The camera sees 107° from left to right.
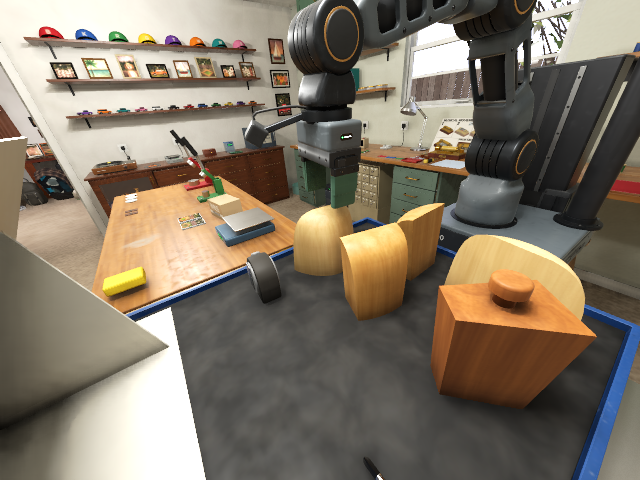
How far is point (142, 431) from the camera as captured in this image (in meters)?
0.23

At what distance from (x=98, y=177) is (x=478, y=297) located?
3.28 metres

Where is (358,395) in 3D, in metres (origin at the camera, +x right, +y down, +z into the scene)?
(0.041, 0.165, 0.251)

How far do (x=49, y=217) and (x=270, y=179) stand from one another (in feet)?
12.08

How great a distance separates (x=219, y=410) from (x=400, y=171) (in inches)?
80.34

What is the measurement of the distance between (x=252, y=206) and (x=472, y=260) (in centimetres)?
109.9

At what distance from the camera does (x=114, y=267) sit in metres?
0.81

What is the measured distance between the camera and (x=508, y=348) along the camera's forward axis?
0.19m

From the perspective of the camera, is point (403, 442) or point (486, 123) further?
point (486, 123)

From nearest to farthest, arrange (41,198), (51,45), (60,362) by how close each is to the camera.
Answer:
(60,362) → (51,45) → (41,198)

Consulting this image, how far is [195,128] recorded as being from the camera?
3.10 m

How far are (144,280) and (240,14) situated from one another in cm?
373.0

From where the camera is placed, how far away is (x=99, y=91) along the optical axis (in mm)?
2497

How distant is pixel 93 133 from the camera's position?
2.58 m

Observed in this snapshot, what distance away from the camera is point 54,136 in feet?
7.97

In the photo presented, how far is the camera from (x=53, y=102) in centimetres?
234.6

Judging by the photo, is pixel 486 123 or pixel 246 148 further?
pixel 246 148

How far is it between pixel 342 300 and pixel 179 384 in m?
0.23

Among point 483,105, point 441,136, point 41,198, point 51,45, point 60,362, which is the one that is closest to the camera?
point 60,362

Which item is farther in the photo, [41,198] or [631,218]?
[41,198]

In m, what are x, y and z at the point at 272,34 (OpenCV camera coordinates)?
(-0.648, -2.803, 3.220)

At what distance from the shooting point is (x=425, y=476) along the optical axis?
0.635 ft

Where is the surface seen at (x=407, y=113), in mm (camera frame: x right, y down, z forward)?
(771, -1115, 2081)
